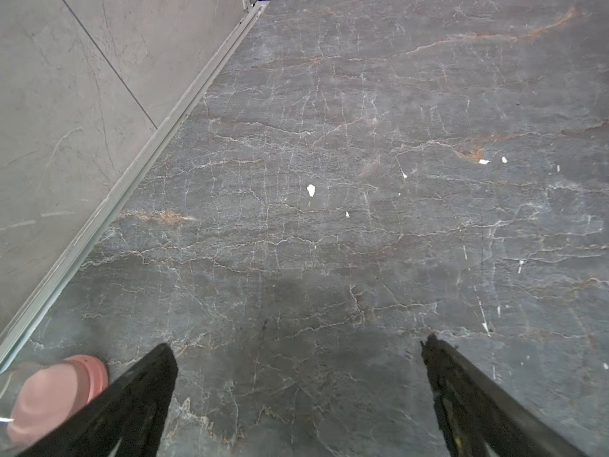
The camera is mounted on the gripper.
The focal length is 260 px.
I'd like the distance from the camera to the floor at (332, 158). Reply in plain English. The estimated depth of the floor at (332, 158) from the camera is 0.209m.
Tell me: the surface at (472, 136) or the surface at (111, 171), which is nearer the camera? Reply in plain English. The nearer to the camera, of the surface at (472, 136) and the surface at (111, 171), is the surface at (472, 136).
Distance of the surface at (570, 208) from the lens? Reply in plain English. The picture puts the surface at (570, 208) at a depth of 0.168m.
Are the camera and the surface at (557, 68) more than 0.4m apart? No
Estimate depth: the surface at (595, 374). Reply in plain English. Relative to the camera, the surface at (595, 374) sits at a depth of 0.131m.
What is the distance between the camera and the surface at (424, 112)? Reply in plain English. The picture puts the surface at (424, 112) at a depth of 0.218m.
